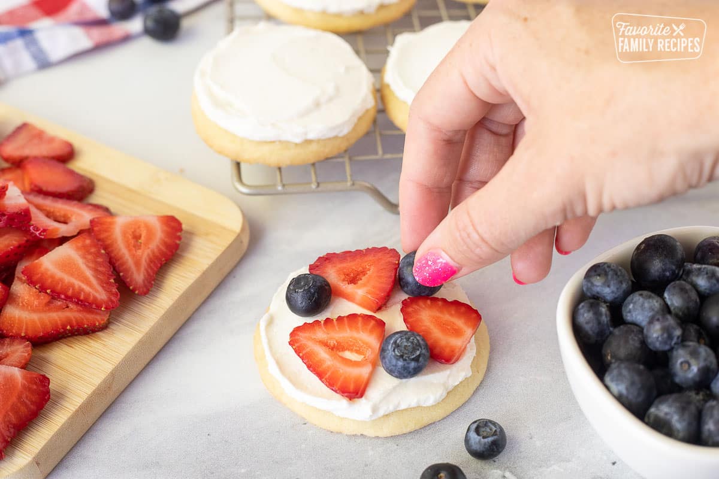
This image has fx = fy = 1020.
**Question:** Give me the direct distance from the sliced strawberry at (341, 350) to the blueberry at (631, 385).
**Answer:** 3.5 in.

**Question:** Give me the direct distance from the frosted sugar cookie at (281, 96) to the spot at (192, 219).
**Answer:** 2.4 in.

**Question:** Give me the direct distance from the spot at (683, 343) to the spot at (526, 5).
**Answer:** 4.2 in.

